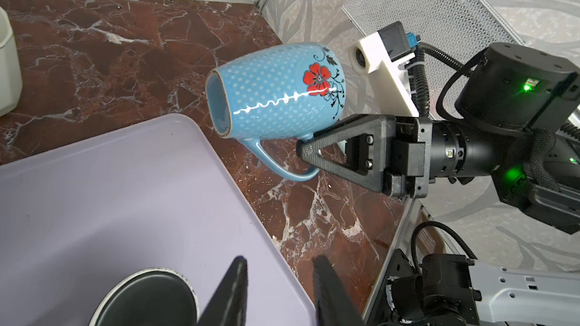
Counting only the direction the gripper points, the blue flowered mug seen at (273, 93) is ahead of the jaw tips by 4.5 in.
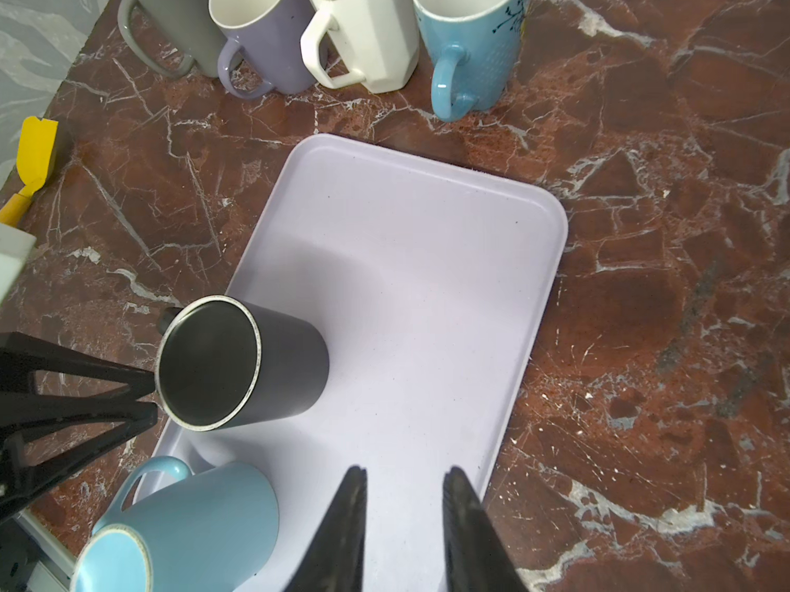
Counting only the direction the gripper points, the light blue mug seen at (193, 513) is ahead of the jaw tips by 3.2 in.
